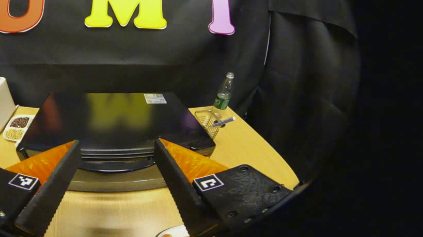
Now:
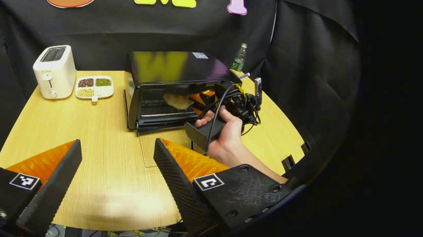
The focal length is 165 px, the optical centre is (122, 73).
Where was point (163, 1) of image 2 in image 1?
[123, 23]
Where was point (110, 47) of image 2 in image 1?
[55, 80]
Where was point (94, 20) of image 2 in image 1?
[37, 48]
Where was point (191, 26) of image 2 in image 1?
[161, 53]
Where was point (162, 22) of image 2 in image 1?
[122, 50]
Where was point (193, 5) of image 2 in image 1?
[162, 26]
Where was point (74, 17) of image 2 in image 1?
[17, 44]
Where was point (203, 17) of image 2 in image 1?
[176, 40]
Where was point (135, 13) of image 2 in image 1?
[87, 39]
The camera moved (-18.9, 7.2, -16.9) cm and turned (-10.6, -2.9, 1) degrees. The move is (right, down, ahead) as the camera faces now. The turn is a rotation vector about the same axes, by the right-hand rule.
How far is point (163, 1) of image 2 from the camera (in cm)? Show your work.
Same point in image 1: (123, 23)
Lens distortion: too large to triangulate
Estimated depth ≈ 75.6 cm
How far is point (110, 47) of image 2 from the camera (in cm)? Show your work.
Same point in image 1: (55, 80)
Lens distortion: too large to triangulate
Estimated depth ≈ 83.9 cm
